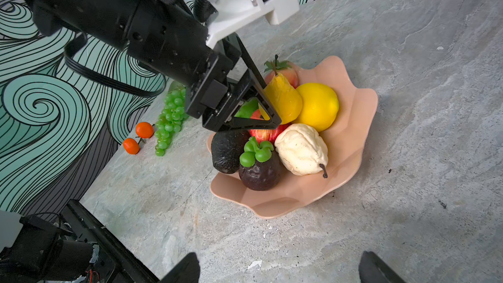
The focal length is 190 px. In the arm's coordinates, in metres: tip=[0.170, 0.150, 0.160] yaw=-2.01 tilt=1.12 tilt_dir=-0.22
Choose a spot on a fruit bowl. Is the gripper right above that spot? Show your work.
Fruit bowl: pixel (347, 143)
Where the gripper would land: (333, 280)
Error right in the image ≈ 0.046 m
Error up in the image ≈ 0.137 m
Image right, in the arm's axes = (cos(yaw), sin(yaw)) = (cos(-2.01), sin(-2.01)) = (-0.425, -0.905)
Image up, in the arm's axes = (-sin(yaw), cos(yaw)) = (0.905, -0.425)
Move = error right × image right + error up × image up = 0.046 × (-0.425, -0.905) + 0.137 × (0.905, -0.425) = (0.104, -0.100) m
Target = tip + move = (0.170, 0.150) + (0.104, -0.100) = (0.274, 0.050) m
Length of the move = √(0.104² + (-0.100)²) = 0.144 m
Lined up (within 0.02 m)? 0.144 ≥ 0.02, so no
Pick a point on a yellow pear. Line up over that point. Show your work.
Yellow pear: pixel (281, 97)
Where the gripper would land: (333, 280)
Error right in the image ≈ -0.015 m
Error up in the image ≈ 0.174 m
Image right, in the arm's axes = (cos(yaw), sin(yaw)) = (cos(-2.01), sin(-2.01)) = (-0.425, -0.905)
Image up, in the arm's axes = (-sin(yaw), cos(yaw)) = (0.905, -0.425)
Move = error right × image right + error up × image up = -0.015 × (-0.425, -0.905) + 0.174 × (0.905, -0.425) = (0.164, -0.060) m
Target = tip + move = (0.170, 0.150) + (0.164, -0.060) = (0.334, 0.090) m
Length of the move = √(0.164² + (-0.060)²) = 0.175 m
Lined up to begin with (within 0.02 m)? 0.175 ≥ 0.02, so no
